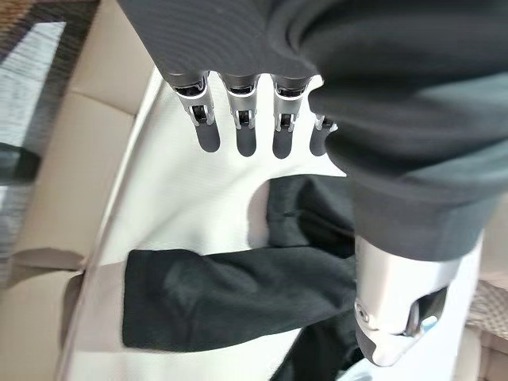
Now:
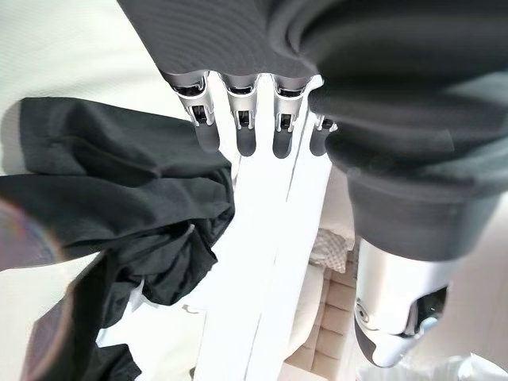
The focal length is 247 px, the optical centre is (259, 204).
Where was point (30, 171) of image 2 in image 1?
[269, 244]
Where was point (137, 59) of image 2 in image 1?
hidden
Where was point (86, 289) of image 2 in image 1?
[298, 361]
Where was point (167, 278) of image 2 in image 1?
hidden
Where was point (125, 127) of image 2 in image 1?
[342, 197]
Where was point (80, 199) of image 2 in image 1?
[306, 270]
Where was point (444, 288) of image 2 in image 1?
on the gripper
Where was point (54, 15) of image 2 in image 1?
hidden
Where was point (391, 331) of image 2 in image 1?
on the gripper
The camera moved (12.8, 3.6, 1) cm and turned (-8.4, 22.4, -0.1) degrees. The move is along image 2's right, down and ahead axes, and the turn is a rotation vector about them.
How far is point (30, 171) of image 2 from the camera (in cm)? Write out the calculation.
Match in image 1: (269, 244)
Lens distortion: small
With the camera's turn undone = (269, 244) rotated by (8.4, -22.4, 0.1) degrees = (169, 208)
Disparity in x = 169 - 30 = 139 px
Pixels from centre = 169 - 259 = -90 px
Depth = (focal length × move right - pixels from centre × move ahead) / disparity = (247 × 12.8 - (-90) × 1) / 139 = (3161.6 - (-90)) / 139 = 3251.6 / 139 = 23.4 cm
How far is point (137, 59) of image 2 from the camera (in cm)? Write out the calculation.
Match in image 1: hidden, so can't triangulate
Depth by eye ≈ 29.4 cm
